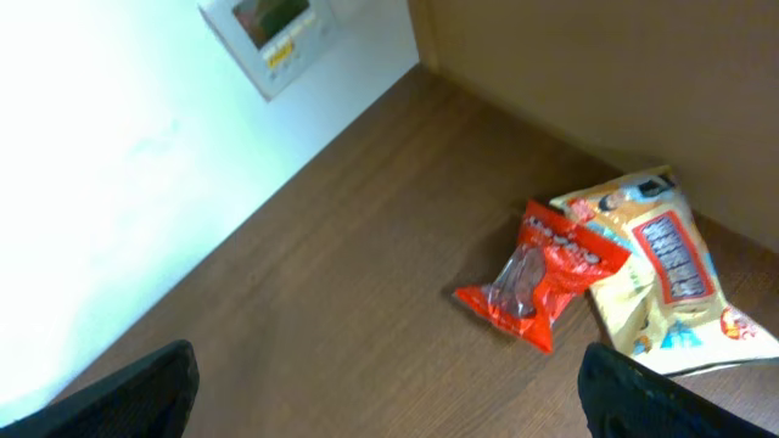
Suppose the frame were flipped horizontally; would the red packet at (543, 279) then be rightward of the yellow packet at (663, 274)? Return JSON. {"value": "yes"}
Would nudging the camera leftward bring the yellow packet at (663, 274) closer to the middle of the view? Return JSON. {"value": "no"}
